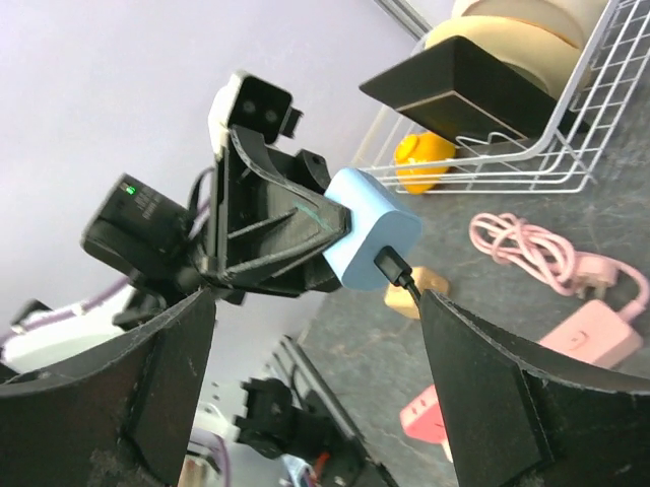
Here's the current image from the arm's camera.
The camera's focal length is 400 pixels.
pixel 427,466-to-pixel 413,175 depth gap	195 millimeters.
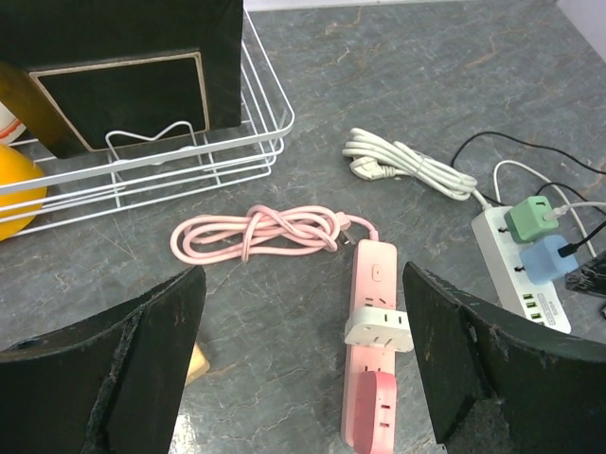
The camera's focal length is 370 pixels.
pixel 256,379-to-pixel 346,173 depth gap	121 millimeters.
